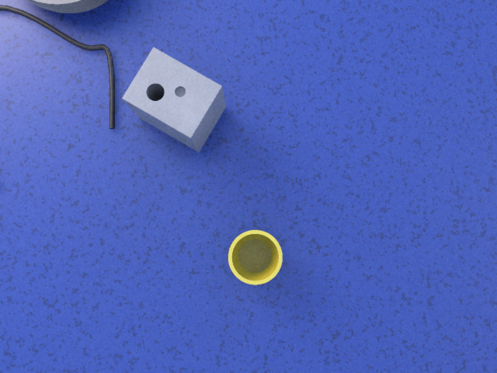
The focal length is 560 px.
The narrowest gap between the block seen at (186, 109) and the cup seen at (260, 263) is 9 cm.
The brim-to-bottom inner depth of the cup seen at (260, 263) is 4 cm.
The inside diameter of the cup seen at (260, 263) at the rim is 4 cm.
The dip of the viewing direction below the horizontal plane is 84°.
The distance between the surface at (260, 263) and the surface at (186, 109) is 17 cm.
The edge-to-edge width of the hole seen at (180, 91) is 1 cm.
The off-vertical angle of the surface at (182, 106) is 90°.
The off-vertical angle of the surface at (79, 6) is 8°.
